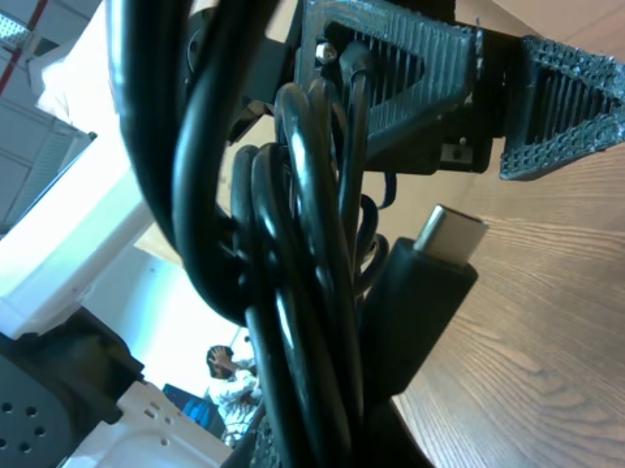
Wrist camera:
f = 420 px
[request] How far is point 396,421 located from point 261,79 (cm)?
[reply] 21.3
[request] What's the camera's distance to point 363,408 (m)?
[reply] 0.070
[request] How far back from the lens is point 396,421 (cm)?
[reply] 6.6
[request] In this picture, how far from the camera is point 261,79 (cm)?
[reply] 24.0
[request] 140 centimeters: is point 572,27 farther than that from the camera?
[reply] no
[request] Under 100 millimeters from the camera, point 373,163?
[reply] no
